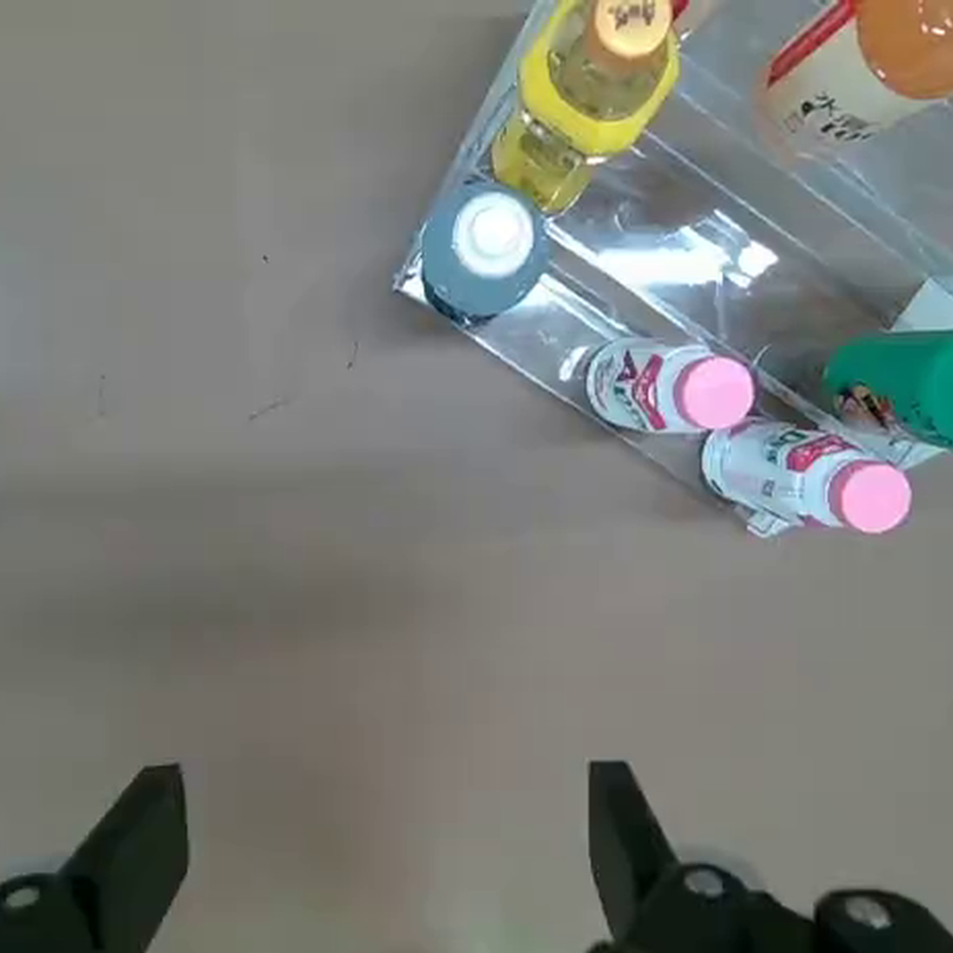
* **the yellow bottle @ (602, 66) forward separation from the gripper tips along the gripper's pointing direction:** 0.175 meters
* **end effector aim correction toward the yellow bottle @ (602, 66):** right: 0.072 meters; up: 0.202 meters
